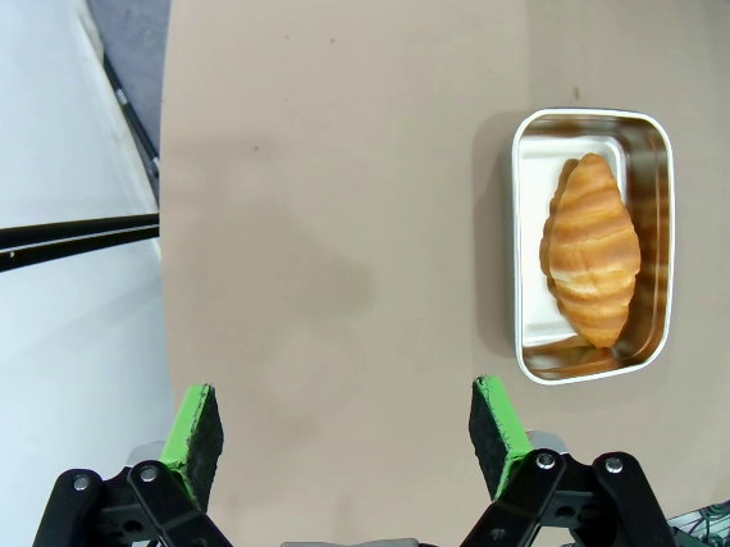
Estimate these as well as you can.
does the worktop at (322, 145) sit further than 140 mm away from the lens
Yes.
Could you estimate how far the spot at (299, 141) is from the camera?
Roughly 327 mm.
How far away does the spot at (222, 258) sit from the point where this was shot?
Roughly 342 mm.
For this image, determine the depth of the spot at (564, 5).
Roughly 304 mm.
Estimate depth: the spot at (443, 479).
Roughly 379 mm.
Camera-to-spot at (647, 255) range?
Roughly 315 mm.
